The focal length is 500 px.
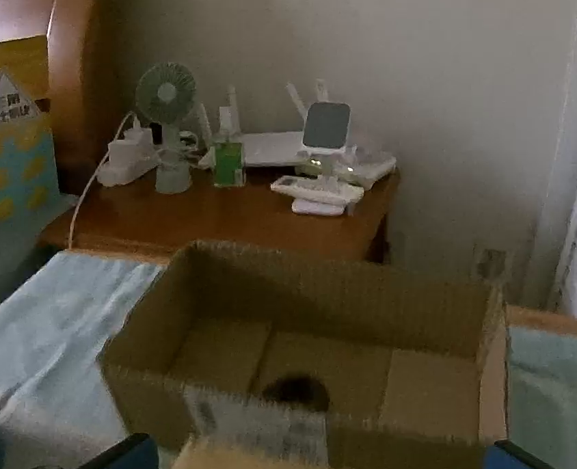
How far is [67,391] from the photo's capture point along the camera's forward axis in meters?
0.337

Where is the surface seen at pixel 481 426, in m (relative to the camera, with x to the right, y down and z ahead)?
(0.117, 0.114, 0.277)

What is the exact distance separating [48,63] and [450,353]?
2.673 feet

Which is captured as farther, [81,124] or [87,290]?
[81,124]

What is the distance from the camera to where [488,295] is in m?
0.317

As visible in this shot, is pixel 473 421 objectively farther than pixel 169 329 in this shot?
No

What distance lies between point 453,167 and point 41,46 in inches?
29.72

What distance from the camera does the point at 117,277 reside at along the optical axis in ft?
1.556

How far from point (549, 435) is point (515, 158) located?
67.0 centimetres

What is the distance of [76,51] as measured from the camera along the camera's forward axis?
31.47 inches

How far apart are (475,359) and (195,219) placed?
475 millimetres

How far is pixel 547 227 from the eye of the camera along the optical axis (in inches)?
33.70

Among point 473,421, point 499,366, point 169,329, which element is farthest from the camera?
point 169,329

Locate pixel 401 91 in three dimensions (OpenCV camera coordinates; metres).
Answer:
(0.194, -0.257, 0.865)

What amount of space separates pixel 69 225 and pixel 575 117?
838mm

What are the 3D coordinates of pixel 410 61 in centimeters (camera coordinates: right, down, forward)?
(20.5, -30.7, 83.8)

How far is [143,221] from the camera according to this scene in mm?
719

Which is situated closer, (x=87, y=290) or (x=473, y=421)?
(x=473, y=421)

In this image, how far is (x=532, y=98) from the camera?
78.9 cm

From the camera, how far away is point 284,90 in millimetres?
928

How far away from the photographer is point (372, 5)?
0.817 metres

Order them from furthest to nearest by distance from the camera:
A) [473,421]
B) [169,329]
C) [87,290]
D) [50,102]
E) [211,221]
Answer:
[50,102]
[211,221]
[87,290]
[169,329]
[473,421]

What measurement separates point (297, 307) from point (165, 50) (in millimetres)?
772
